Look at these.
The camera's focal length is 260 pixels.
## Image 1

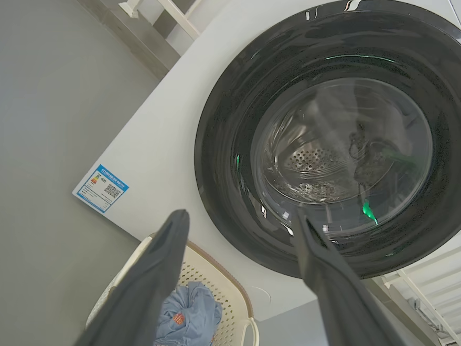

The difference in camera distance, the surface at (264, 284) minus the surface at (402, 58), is 0.299 m.
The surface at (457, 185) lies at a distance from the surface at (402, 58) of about 0.224 m.
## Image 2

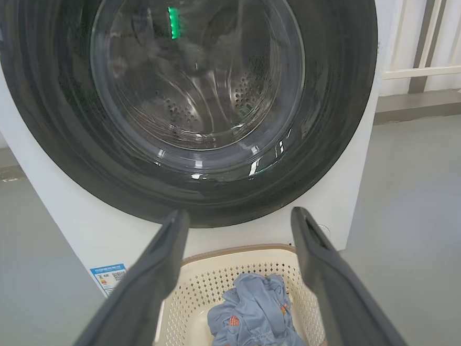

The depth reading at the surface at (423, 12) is 1.195 m.
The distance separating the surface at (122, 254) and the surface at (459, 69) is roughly 1.825 m.
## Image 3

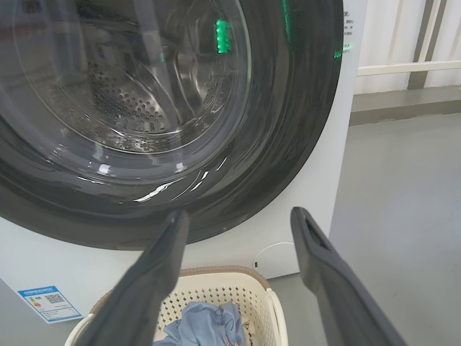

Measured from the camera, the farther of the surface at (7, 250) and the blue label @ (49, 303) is the blue label @ (49, 303).
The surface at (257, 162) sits 0.336 m from the camera.
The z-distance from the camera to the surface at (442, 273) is 0.523 m.
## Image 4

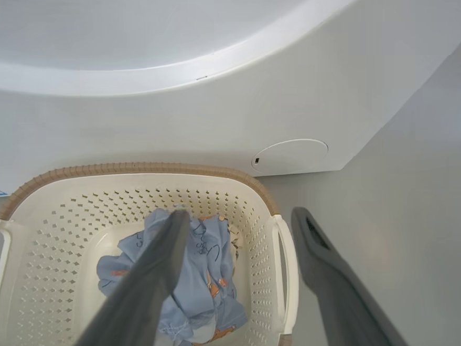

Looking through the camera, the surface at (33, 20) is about 0.166 m away.
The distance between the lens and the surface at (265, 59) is 0.195 m.
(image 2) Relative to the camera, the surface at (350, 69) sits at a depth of 0.348 m.
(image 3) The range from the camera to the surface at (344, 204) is 0.745 m.
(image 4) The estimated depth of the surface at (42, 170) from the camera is 0.313 m.
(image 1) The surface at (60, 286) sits 0.442 m from the camera.
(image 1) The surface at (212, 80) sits 0.372 m from the camera.
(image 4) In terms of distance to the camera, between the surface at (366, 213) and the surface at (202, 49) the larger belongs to the surface at (366, 213).
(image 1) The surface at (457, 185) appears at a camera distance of 0.376 m.
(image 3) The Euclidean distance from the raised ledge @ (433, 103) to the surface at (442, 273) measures 1.046 m.
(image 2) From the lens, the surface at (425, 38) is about 1.254 m away.
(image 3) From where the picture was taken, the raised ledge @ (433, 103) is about 1.209 m away.
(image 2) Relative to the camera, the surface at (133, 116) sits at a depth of 0.401 m.
